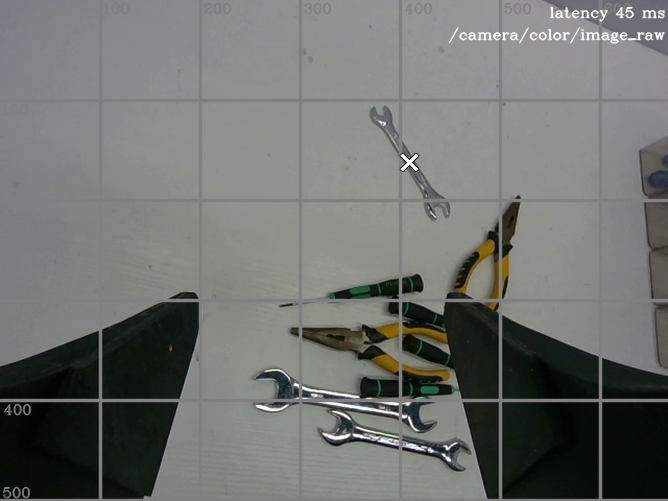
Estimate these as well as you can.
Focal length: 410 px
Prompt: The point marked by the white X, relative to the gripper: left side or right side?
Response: Right

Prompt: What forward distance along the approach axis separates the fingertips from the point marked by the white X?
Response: 11.5 in

